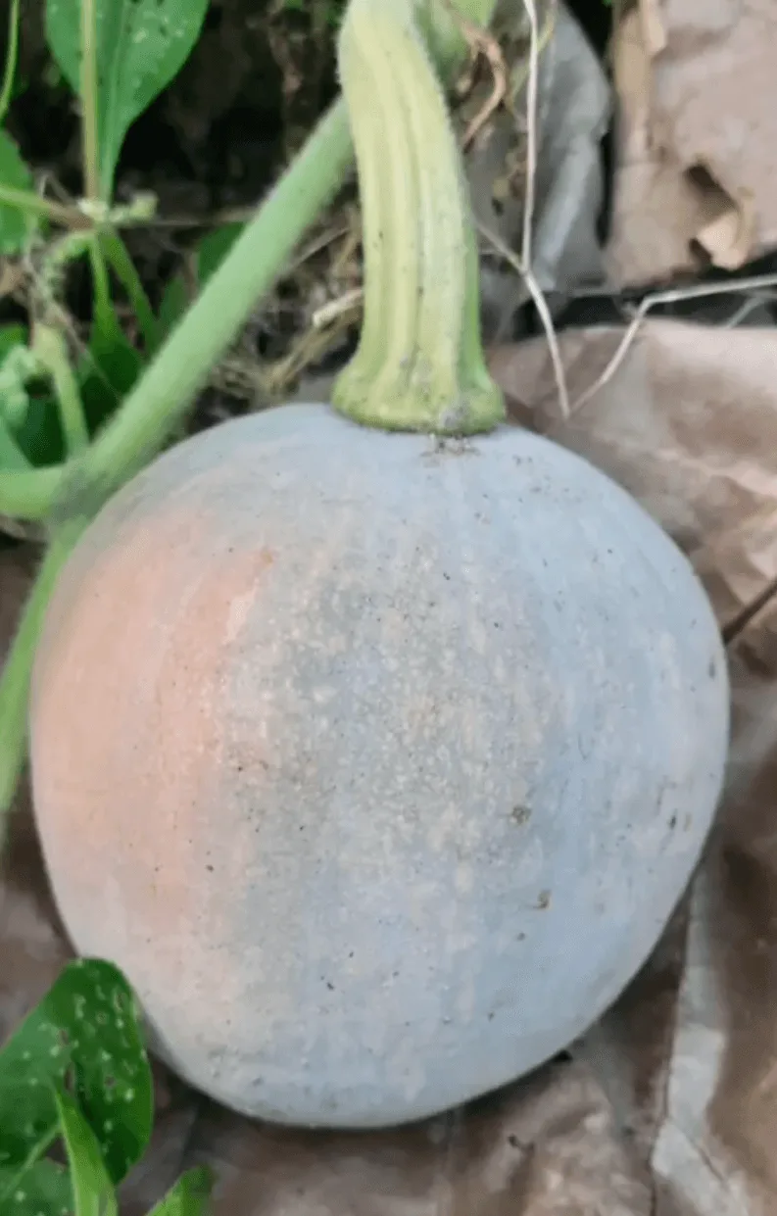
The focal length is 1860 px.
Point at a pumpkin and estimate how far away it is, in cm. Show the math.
Pixel: (371, 755)
Opposite edges: (264, 1115), (473, 439)
Size in the image = √((473 − 264)² + (1115 − 439)²) = 708 px
Actual size ≈ 17.0 cm
Distance = focal length × actual size / size in the image = 1860 × 17.0 / 708 = 44.7 cm
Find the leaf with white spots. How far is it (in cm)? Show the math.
Pixel: (107, 1059)
Opposite edges: (85, 959), (129, 1169)
Size in the image = √((129 − 85)² + (1169 − 959)²) = 215 px
Actual size ≈ 5.3 cm
Distance = focal length × actual size / size in the image = 1860 × 5.3 / 215 = 45.9 cm
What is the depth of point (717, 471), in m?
0.532
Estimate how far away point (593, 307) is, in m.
0.595
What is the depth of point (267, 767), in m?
0.433
